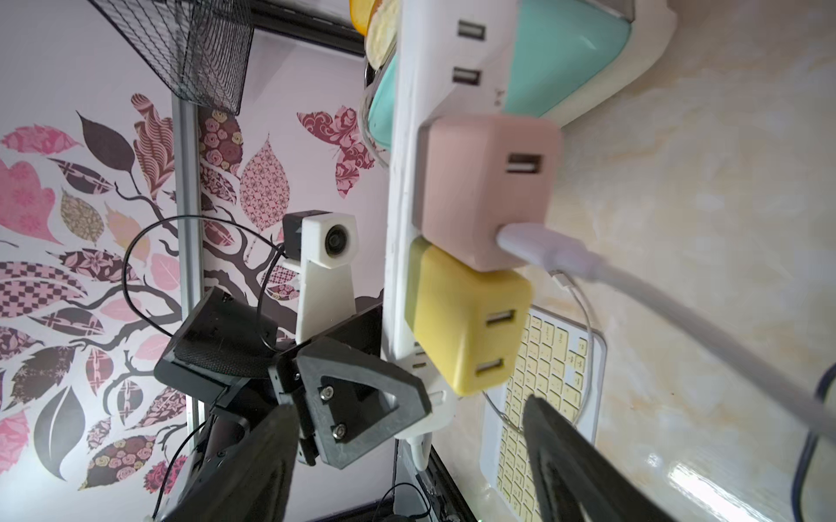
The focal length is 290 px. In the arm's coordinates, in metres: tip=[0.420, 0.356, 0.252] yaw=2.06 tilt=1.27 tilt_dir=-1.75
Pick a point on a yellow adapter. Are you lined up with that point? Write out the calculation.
Yellow adapter: pixel (466, 307)
Spot straight below the gripper: (769, 369)
Error right in the image ~ 0.017 m (as if seen from straight overhead; perspective puts the point's pixel left of the landing spot)
Error up in the image ~ 0.033 m
Image right, in the arm's axes = (cos(yaw), sin(yaw)) = (cos(2.06), sin(2.06)) = (-0.470, 0.883)
Image up, in the arm's axes = (-sin(yaw), cos(yaw)) = (-0.883, -0.470)
Move = error right * image right + error up * image up = 0.017 * (-0.470, 0.883) + 0.033 * (-0.883, -0.470) = (-0.037, 0.000) m
Goal = tip + move = (0.420, 0.356) + (-0.037, 0.000) = (0.383, 0.356) m
Distance to move = sqrt((-0.037)**2 + 0.000**2) = 0.037 m
Lined up (within 0.02 m)? 0.037 >= 0.02, so no
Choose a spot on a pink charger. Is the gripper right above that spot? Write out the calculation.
Pink charger: pixel (492, 156)
Spot straight below the gripper: (769, 369)
Error right in the image ~ 0.037 m (as if seen from straight overhead; perspective puts the point's pixel left of the landing spot)
Error up in the image ~ 0.070 m
Image right, in the arm's axes = (cos(yaw), sin(yaw)) = (cos(2.06), sin(2.06)) = (-0.470, 0.883)
Image up, in the arm's axes = (-sin(yaw), cos(yaw)) = (-0.883, -0.470)
Move = error right * image right + error up * image up = 0.037 * (-0.470, 0.883) + 0.070 * (-0.883, -0.470) = (-0.079, 0.000) m
Goal = tip + move = (0.420, 0.356) + (-0.079, 0.000) = (0.341, 0.356) m
Distance to move = sqrt((-0.079)**2 + 0.000**2) = 0.079 m
Lined up (within 0.02 m)? 0.079 >= 0.02, so no
